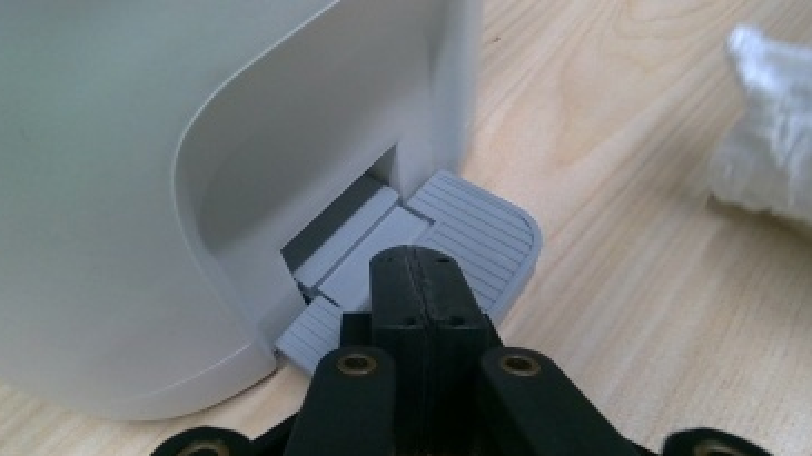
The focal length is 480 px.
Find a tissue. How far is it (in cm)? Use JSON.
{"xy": [777, 156], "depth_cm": 10.7}
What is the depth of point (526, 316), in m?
0.122
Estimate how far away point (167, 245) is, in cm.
7.6
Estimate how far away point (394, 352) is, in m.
0.076
